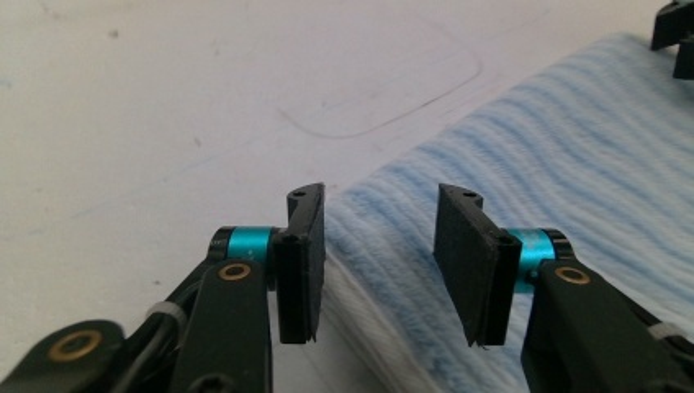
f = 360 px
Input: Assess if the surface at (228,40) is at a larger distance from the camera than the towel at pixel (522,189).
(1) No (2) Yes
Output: (2) Yes
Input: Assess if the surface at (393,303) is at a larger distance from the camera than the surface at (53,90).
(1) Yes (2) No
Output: (2) No
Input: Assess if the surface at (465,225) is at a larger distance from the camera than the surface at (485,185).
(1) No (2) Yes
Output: (1) No
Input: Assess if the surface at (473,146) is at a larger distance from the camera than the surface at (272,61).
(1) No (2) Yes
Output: (1) No
